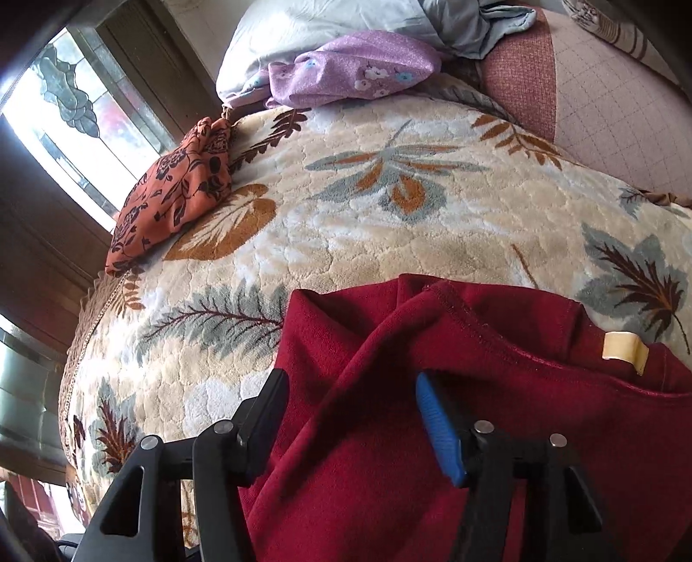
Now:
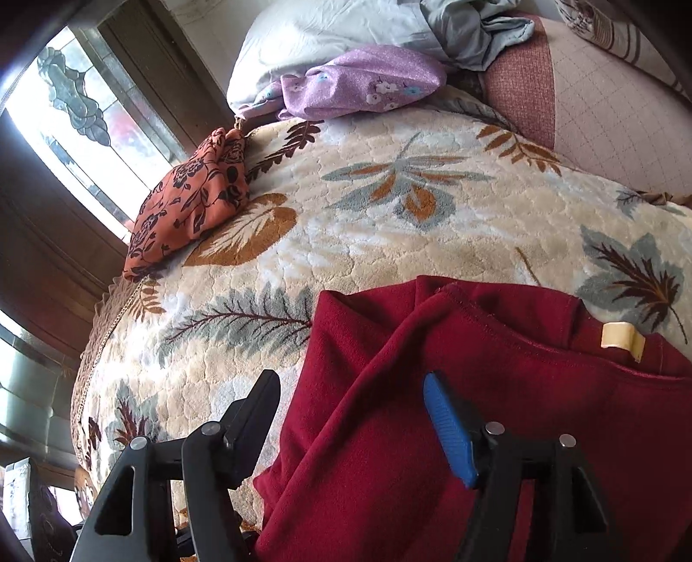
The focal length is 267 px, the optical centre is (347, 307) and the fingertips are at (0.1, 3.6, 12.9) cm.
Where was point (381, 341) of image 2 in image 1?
[355, 345]
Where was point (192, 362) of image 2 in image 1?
[167, 362]
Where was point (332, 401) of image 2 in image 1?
[306, 407]
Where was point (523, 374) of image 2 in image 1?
[518, 388]
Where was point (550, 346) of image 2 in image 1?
[547, 358]
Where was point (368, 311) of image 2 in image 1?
[341, 314]
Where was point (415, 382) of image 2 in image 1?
[395, 389]
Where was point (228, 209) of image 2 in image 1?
[208, 201]
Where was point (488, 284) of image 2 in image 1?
[479, 285]
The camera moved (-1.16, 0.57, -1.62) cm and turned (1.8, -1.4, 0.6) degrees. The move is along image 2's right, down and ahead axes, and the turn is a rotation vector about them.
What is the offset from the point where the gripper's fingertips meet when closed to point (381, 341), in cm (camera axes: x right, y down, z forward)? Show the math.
Same point in image 1: (355, 345)
Lens distortion: small
Without the rotation = (355, 345) rotated by (-1.8, 1.4, -0.6) degrees = (362, 354)
Shift in x = 362 − 381 = -19 px
Pixels from centre = 362 − 347 = 15 px
Depth = (focal length × move right − pixels from centre × move ahead) / shift = (267 × (-1.16) − 15 × (-1.62)) / (-19) = (-309.72 − (-24.3)) / (-19) = -285.42 / (-19) = 15.0 cm
Right of the camera = (x − centre x) × depth / focal length = (381 − 347) × 15.0 / 267 = 1.9 cm
Down from the camera = (y − centre y) × depth / focal length = (341 − 307) × 15.0 / 267 = 1.9 cm
From the fingertips = (right, down, depth) − fingertips = (1.9, 1.9, 15.0) − (0.1, 3.6, 12.9) = (1.8, -1.7, 2.1) cm
Is that point where the fingertips would close? no
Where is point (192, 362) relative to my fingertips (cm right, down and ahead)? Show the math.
Same point in image 1: (167, 362)
Lens distortion: too large to triangulate
Depth ≈ 22.0 cm
Right of the camera ≈ -14.8 cm
Down from the camera ≈ 5.2 cm
From the fingertips = (right, down, depth) − fingertips = (-14.8, 5.2, 22.0) − (0.1, 3.6, 12.9) = (-14.9, 1.6, 9.1) cm
Is that point where the fingertips would close? no
